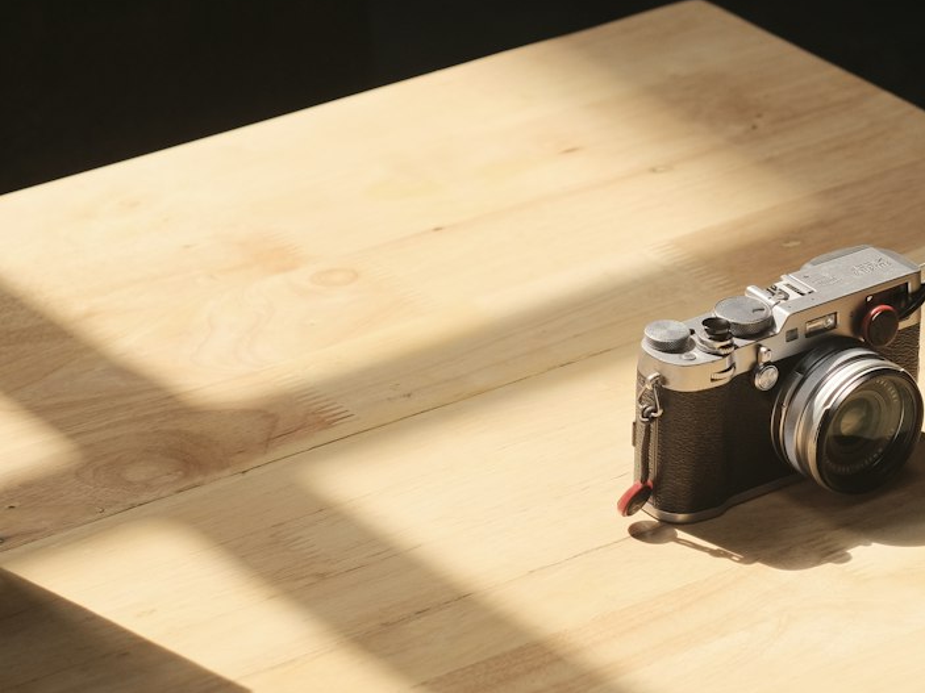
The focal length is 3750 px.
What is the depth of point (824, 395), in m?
1.31
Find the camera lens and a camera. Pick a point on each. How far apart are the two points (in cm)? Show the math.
Camera lens: pixel (846, 420), depth ≈ 131.9 cm
Camera: pixel (783, 385), depth ≈ 132.9 cm
Offset in the image plane ≈ 2.5 cm
Depth offset = 132.9 − 131.9 = 1.0 cm
Total distance = √(offset in the image plane² + depth offset²) = √(2.5² + 1.0²) = 2.7 cm
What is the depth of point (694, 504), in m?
1.33
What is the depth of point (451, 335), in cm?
144.4
